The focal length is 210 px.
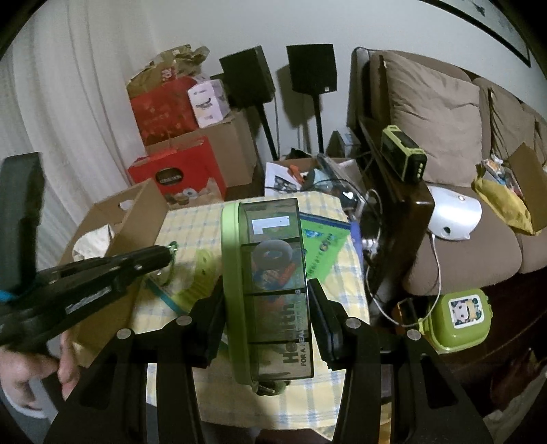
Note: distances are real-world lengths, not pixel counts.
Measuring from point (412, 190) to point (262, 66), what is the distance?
2.026 ft

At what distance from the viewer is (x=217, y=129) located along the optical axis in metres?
0.643

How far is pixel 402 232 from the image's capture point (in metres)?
0.409

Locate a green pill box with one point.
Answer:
[266, 290]

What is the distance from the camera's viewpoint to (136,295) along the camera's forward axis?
30.3 centimetres

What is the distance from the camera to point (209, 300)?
0.091 m

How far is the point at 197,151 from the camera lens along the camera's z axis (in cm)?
61.2

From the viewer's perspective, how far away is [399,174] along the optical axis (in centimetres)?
42.1

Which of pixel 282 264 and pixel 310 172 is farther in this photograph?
pixel 310 172

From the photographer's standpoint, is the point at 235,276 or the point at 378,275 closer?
the point at 235,276

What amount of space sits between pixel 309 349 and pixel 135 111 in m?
0.859

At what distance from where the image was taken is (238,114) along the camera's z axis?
2.255ft

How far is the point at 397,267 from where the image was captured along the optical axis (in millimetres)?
485

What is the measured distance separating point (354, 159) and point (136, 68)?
3.119 ft

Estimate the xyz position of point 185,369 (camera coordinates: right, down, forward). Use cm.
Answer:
(-2.6, 4.4, 5.0)

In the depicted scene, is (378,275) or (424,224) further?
(378,275)

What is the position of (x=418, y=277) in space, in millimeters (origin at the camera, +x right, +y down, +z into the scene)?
(395, 134, 436)
